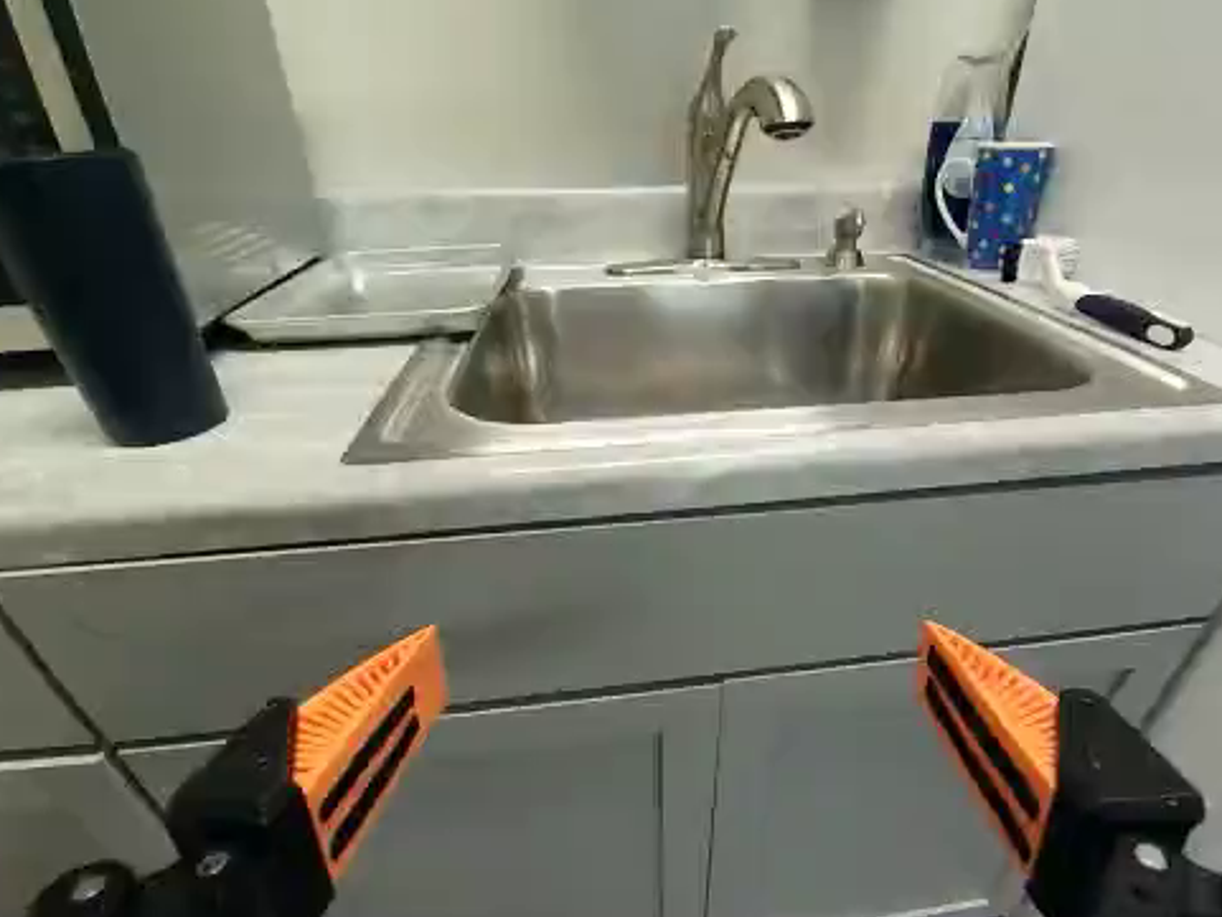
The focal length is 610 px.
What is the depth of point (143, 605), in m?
0.385
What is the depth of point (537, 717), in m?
0.485
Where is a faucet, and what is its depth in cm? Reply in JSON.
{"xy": [715, 163], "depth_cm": 71.0}
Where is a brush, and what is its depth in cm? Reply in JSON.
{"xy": [1106, 311], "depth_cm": 59.2}
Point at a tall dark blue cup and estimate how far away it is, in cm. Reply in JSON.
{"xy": [100, 290], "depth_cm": 34.3}
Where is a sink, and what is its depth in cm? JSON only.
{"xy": [420, 412], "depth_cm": 43.7}
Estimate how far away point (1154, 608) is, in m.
0.529
